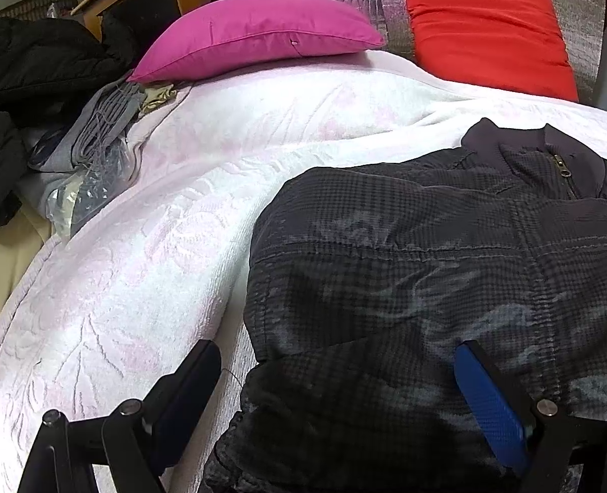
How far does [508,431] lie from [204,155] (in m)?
0.48

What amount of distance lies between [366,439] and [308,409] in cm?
2.4

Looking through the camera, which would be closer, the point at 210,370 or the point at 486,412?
the point at 486,412

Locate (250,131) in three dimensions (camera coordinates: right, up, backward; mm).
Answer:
(-79, 166, -421)

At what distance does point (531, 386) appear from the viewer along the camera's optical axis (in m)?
0.08

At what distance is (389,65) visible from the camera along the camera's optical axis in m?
0.41

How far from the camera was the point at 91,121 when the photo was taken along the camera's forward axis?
0.38m

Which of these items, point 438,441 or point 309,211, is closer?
point 438,441

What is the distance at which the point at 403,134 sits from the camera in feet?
1.17

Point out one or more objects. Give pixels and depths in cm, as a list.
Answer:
- pink cushion (260, 33): 35.0 cm
- red cushion (487, 28): 46.2 cm

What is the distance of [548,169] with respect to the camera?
19.7cm

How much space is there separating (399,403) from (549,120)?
1.539 feet

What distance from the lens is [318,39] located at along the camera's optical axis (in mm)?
343

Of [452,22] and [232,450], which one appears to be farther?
[452,22]

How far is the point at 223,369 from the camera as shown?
0.17 m

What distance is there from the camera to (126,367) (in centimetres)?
18.3

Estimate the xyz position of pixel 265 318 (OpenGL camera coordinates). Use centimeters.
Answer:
(-1.7, -3.2, -13.4)

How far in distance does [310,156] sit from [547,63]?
59.9cm
